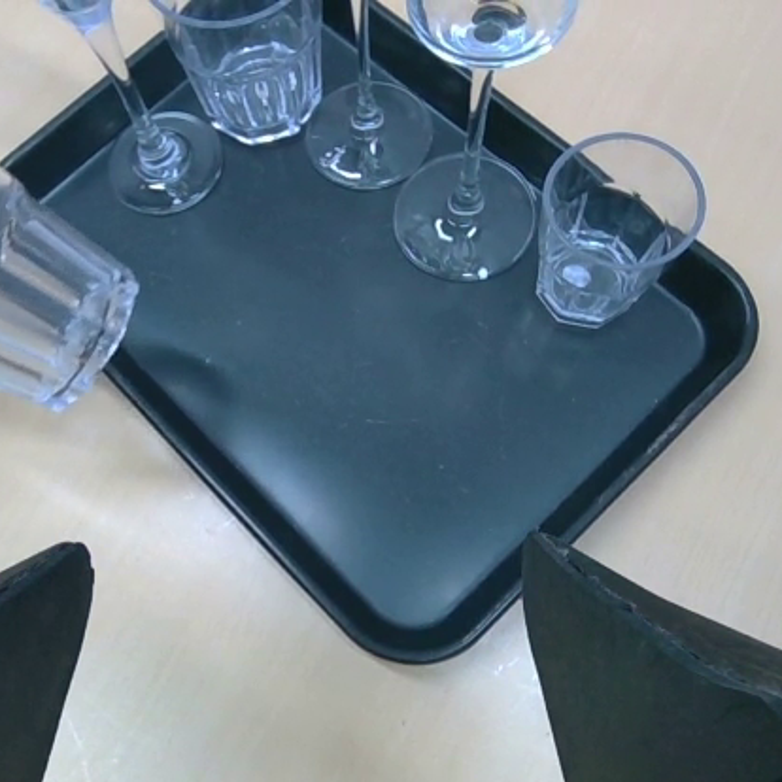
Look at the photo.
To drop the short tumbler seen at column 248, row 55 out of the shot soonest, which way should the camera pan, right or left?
right
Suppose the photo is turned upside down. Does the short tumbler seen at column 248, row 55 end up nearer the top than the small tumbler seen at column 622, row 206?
no
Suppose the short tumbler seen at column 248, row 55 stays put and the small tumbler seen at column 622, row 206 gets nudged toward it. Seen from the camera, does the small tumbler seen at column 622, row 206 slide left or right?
left
